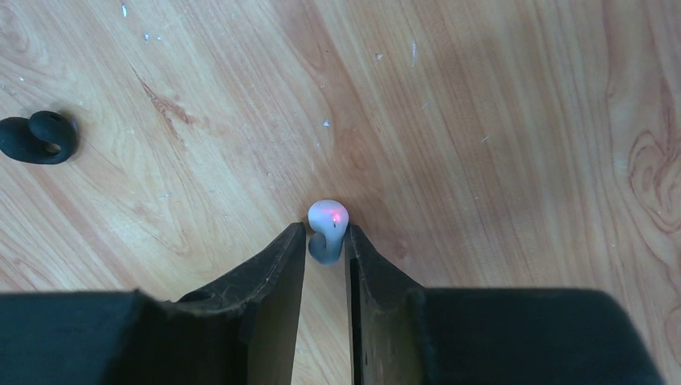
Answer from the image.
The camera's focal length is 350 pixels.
[request] Is the black earbud at 38,139 less than 190 mm from where the fingers end? Yes or no?
[reply] Yes.
[request] How far off are the gripper fingertips from the white earbud at 327,212?
[reply] Measured from the fingertips, the white earbud at 327,212 is 11 mm away.
